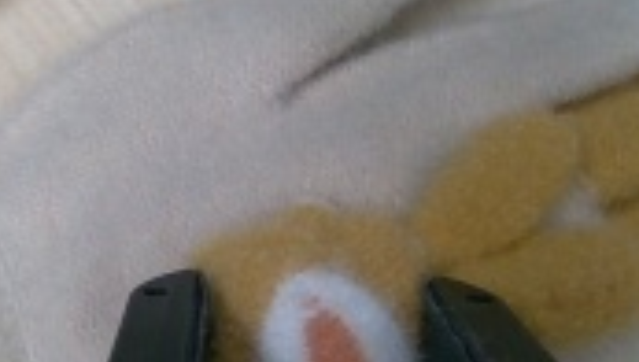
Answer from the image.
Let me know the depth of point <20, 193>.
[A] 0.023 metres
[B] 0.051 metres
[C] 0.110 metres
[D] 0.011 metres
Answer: C
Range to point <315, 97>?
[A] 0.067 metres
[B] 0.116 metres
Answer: B
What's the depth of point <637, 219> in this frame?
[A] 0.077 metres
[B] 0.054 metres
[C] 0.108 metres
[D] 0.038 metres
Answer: C
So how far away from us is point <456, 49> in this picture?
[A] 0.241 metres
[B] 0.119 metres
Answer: B
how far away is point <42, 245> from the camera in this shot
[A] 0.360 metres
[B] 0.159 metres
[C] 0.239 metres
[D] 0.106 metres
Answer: D
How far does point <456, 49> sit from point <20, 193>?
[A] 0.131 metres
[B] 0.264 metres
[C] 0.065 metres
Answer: C
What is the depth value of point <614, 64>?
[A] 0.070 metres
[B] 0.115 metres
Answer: B
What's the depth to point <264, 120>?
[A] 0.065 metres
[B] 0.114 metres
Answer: B
